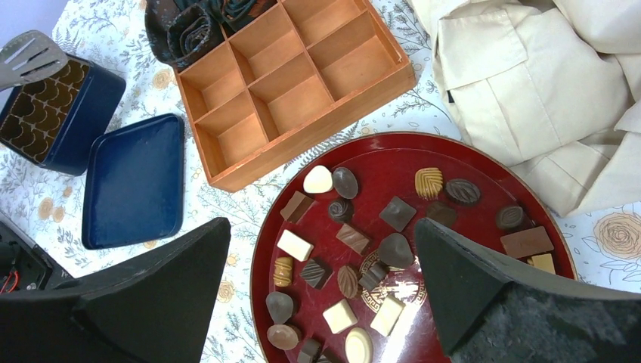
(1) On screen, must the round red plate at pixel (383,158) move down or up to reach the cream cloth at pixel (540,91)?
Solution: Up.
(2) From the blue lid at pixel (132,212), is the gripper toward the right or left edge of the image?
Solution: Right.
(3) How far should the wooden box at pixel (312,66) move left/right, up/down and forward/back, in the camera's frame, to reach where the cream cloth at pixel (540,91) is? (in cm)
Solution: Right: 20.4 cm, down: 5.2 cm, back: 8.4 cm.
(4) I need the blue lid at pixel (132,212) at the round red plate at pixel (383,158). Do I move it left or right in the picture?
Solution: Right.
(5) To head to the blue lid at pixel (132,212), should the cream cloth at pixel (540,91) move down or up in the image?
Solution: Down.
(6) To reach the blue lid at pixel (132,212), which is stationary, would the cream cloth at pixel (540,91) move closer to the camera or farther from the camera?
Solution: Farther.
